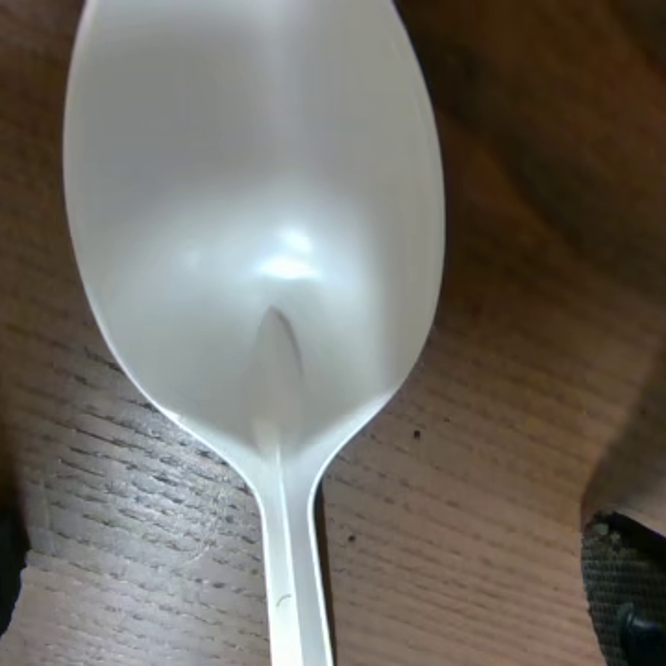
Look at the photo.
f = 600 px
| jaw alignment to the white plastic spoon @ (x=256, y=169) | 0 centimetres to the left, then 6 centimetres up |
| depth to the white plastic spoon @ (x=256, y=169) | 7 centimetres |
